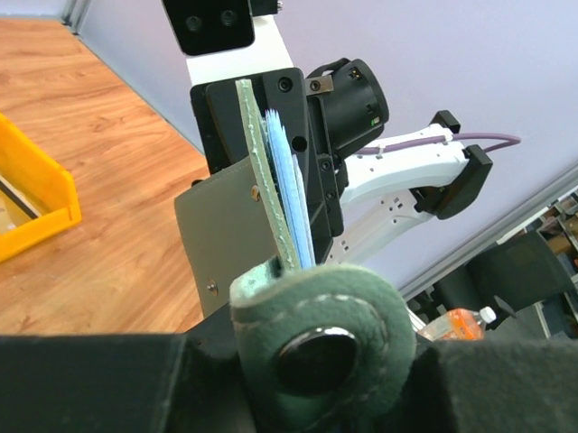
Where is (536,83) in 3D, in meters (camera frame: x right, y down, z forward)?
(0.459, -0.248, 0.693)

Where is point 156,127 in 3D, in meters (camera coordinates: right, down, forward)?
(-0.280, -0.189, 0.848)

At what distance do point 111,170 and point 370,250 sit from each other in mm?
460

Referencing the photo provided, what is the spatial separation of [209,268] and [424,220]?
1.365ft

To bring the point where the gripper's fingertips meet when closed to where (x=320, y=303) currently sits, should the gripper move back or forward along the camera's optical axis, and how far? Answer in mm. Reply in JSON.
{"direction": "back", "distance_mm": 90}

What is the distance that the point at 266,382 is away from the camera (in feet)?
0.199

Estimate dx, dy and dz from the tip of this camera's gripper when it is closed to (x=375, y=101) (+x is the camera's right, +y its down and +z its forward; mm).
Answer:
(56, -106, 139)

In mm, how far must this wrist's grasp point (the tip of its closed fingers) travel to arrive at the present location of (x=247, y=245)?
27

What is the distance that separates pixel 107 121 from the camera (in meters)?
0.766

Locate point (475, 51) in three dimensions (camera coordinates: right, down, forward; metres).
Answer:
(0.348, -0.308, 0.706)

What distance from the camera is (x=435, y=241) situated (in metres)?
0.880

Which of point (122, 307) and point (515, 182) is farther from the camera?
point (515, 182)

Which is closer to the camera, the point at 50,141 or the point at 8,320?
the point at 8,320

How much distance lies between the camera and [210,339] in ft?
0.254

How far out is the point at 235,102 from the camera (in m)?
0.199

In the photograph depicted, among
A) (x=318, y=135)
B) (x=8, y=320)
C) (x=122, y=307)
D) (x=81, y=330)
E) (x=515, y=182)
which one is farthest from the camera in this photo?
(x=515, y=182)

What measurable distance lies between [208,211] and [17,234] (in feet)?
1.342

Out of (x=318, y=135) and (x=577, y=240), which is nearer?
(x=318, y=135)

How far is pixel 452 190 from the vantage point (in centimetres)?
47.0

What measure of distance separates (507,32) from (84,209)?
77.5 centimetres

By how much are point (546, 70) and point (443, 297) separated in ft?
6.163

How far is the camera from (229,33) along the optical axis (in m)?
0.209

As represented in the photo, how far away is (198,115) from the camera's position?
211mm

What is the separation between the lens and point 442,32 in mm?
711

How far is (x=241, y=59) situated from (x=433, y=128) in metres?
0.306

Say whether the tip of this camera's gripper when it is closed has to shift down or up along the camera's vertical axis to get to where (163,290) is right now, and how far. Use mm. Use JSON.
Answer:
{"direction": "down", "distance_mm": 91}

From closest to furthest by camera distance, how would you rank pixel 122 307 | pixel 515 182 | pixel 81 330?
1. pixel 81 330
2. pixel 122 307
3. pixel 515 182
